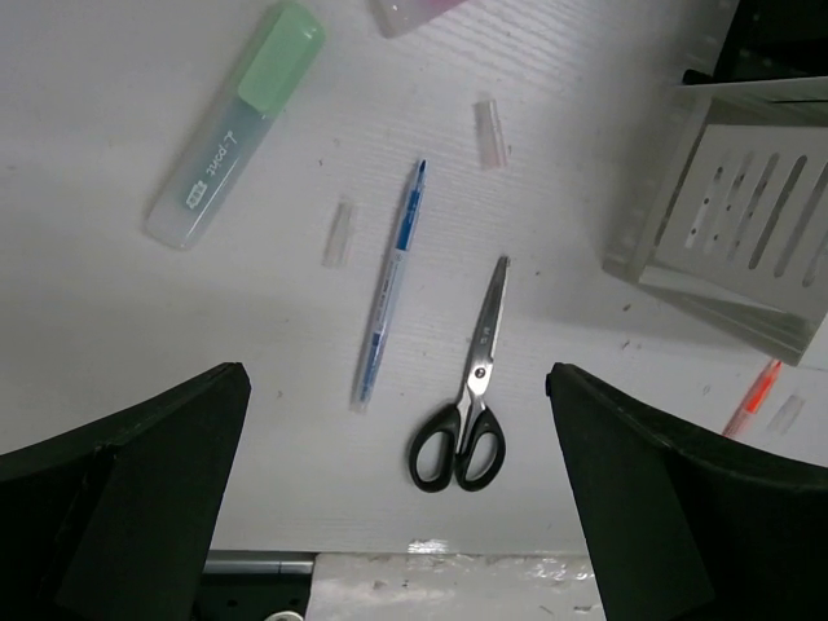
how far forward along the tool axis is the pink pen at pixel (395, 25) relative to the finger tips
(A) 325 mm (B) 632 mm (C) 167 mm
C
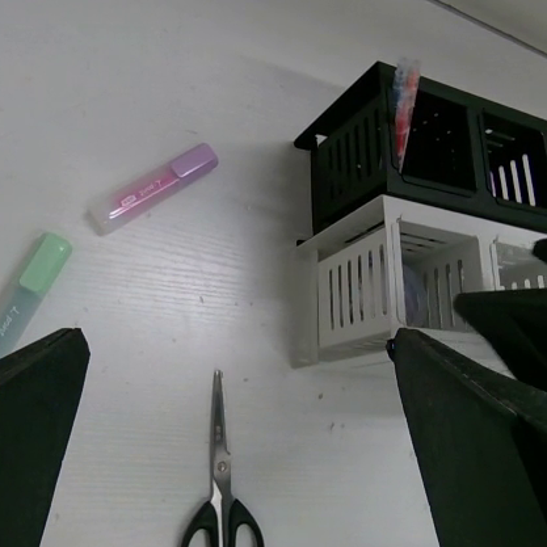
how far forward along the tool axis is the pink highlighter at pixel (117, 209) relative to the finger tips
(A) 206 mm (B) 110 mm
A
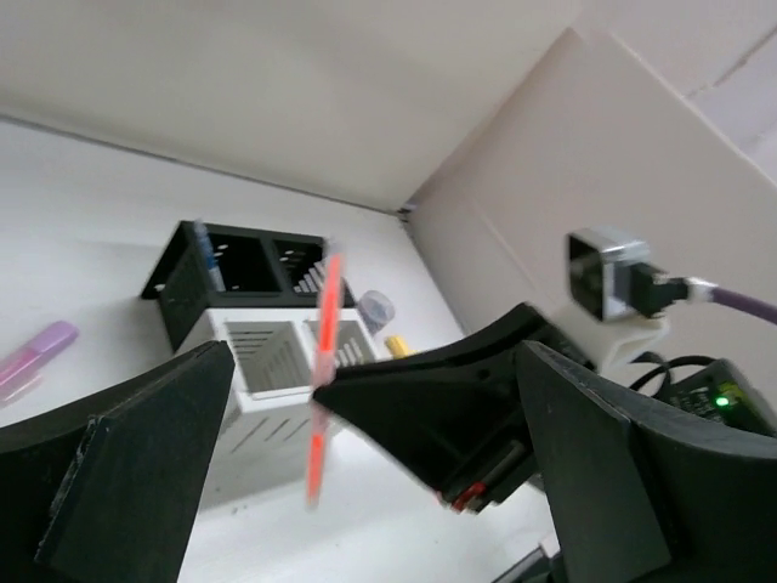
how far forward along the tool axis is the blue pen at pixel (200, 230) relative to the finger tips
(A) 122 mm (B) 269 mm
B
